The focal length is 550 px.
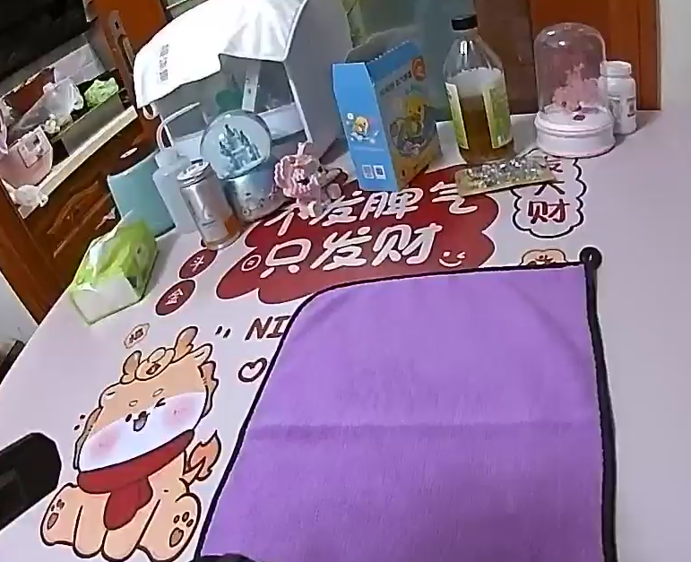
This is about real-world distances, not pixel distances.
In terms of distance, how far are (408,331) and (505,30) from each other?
0.59 m

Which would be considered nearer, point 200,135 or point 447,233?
point 447,233

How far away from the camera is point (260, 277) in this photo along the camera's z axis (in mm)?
646

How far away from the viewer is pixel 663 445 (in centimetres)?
31.0

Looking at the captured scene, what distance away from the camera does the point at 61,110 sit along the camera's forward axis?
1760 mm

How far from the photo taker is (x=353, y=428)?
1.347ft

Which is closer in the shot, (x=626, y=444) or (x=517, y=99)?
(x=626, y=444)

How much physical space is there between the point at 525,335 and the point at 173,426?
333 millimetres

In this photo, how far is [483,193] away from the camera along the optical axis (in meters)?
0.64

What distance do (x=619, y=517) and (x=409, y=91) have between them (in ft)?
1.86

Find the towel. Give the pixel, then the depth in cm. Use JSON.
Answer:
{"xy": [438, 428], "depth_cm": 38.3}

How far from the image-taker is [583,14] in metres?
0.71

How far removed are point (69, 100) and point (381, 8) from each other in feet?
4.83

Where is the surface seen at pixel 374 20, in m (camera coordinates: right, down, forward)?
(0.021, -0.436, 0.846)

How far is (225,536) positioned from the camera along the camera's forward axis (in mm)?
371

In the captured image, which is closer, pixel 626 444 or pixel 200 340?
pixel 626 444

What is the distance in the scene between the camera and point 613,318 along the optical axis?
1.367 feet

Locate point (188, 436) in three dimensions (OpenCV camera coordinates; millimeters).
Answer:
(-148, 133, 476)
